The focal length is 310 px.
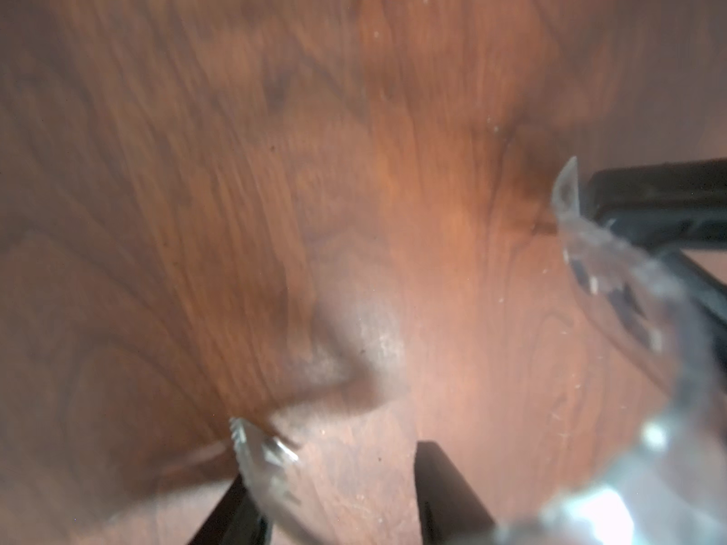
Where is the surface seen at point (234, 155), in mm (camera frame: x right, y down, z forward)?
(-31, -26, 71)

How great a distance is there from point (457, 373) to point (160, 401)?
0.331 feet

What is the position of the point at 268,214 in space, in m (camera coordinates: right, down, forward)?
(-0.024, -0.014, 0.078)

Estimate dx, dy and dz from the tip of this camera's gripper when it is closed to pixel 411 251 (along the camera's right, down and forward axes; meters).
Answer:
(0.019, -0.058, 0.004)

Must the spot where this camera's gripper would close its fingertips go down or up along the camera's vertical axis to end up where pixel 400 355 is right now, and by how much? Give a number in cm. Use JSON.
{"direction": "up", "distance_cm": 2.4}

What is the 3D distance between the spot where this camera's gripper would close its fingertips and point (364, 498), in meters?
0.04

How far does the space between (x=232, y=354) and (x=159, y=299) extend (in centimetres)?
2.3

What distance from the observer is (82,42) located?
5.6cm

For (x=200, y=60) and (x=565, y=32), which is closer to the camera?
(x=200, y=60)

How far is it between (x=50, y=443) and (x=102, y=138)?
70 mm

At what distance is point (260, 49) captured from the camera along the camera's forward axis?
0.222 ft

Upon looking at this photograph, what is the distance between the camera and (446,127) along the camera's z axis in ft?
0.30

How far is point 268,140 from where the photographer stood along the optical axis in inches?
2.89

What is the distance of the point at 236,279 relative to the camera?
0.08 m

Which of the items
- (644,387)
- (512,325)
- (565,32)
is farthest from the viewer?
(644,387)

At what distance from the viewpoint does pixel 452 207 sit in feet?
0.33

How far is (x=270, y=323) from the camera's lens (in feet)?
0.28

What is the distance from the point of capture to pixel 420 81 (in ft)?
0.28

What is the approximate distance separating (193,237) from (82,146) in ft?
0.09

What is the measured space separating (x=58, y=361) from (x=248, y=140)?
0.07 metres

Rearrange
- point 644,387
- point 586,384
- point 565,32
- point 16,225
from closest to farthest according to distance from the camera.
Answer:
1. point 16,225
2. point 565,32
3. point 586,384
4. point 644,387

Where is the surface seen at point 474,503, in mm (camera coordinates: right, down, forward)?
(25, 48, 68)

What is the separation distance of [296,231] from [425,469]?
70mm

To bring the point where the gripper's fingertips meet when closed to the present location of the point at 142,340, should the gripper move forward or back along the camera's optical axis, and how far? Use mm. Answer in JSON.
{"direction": "back", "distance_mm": 21}

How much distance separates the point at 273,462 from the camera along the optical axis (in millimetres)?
90

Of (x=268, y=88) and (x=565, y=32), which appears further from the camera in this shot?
(x=565, y=32)

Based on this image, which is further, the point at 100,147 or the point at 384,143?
the point at 384,143
